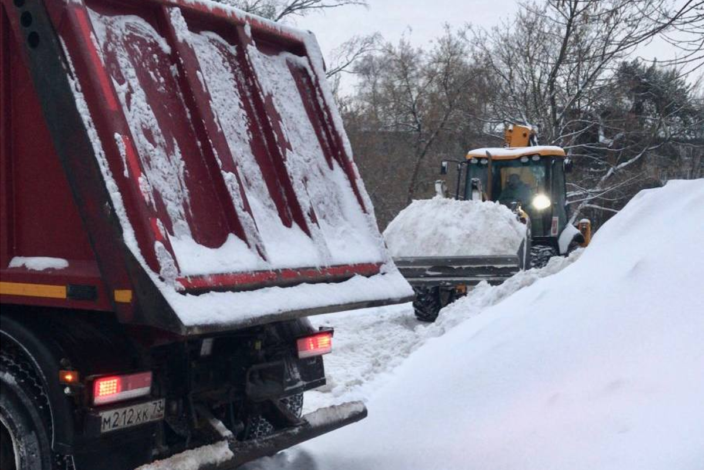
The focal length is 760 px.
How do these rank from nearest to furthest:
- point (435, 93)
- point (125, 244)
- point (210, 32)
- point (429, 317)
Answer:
point (125, 244) < point (210, 32) < point (429, 317) < point (435, 93)

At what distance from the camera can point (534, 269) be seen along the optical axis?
938 centimetres

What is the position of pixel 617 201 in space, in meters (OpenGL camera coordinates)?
(10.22, 1.30, -29.09)

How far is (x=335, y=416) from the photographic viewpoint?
15.2 ft

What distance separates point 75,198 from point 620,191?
90.6 feet

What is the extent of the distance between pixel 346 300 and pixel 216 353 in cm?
76

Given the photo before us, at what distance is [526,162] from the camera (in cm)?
1443

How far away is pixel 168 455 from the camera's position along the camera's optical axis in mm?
3752

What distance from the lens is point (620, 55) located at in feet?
34.2

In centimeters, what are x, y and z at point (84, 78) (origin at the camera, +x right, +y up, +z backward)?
(-118, 69, -333)

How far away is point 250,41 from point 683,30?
6102 millimetres

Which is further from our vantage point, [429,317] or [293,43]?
[429,317]

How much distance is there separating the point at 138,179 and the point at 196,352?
1046 mm

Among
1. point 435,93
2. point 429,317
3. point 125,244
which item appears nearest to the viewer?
point 125,244

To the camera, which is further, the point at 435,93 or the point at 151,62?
the point at 435,93

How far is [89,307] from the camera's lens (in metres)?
3.47

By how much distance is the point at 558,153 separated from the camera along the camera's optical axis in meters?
14.3

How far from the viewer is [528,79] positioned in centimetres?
2730

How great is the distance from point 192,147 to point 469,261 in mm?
7949

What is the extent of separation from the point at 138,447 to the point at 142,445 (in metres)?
0.02

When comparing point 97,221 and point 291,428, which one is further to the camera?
point 291,428

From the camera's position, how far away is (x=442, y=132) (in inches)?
1250

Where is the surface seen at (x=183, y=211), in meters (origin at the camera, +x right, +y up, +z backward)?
(-0.81, 0.11, -3.62)
